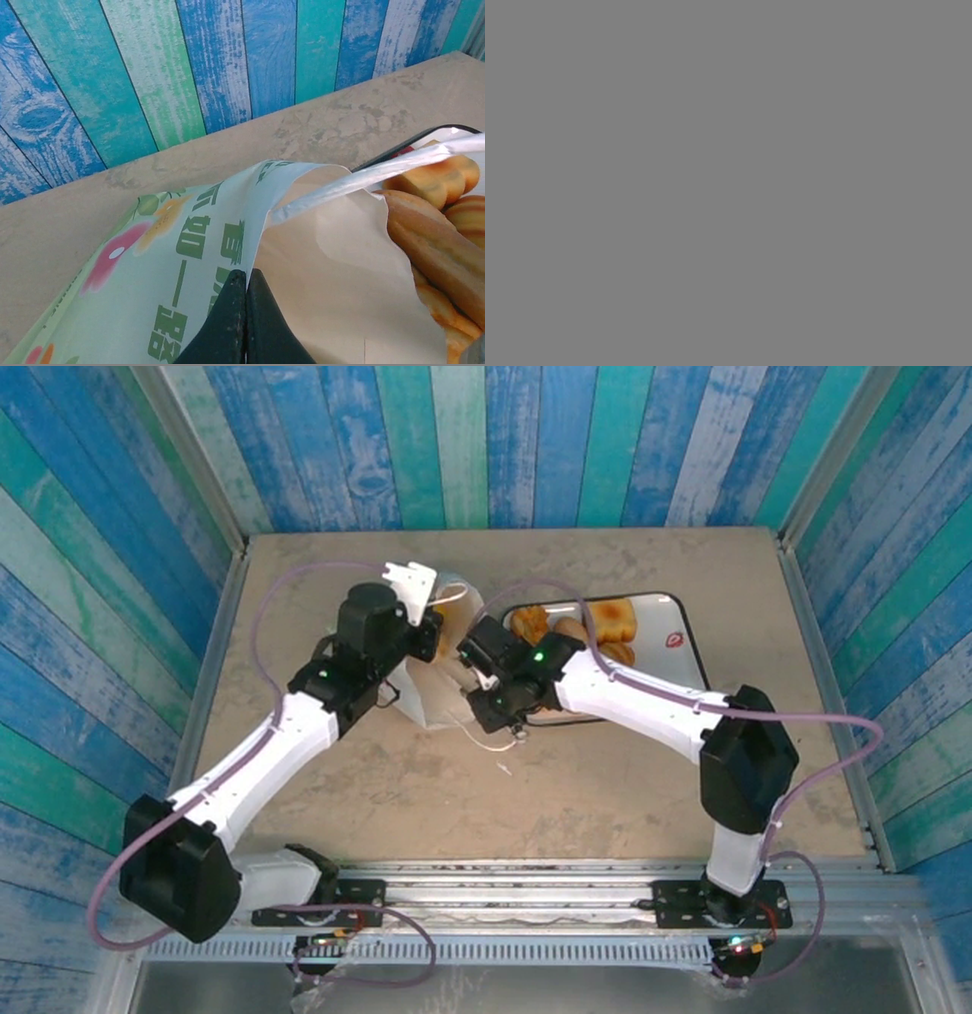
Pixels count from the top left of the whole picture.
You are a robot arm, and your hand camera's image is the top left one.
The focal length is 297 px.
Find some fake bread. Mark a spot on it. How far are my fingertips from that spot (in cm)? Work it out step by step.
Where the fingertips would meet: pixel (245, 285), depth ≈ 9.5 cm
Fake bread: pixel (432, 242), depth ≈ 31.0 cm
Forward = object depth − fingertip depth = 31.0 − 9.5 = 21.5 cm
Right of the fingertips ≈ 19.8 cm
Down from the fingertips ≈ 3.1 cm
Total distance = √(forward² + right² + down²) = √(21.5² + 19.8² + 3.1²) = 29.4 cm
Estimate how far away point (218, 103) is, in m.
0.531
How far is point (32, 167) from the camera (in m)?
0.469
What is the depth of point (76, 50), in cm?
39.2
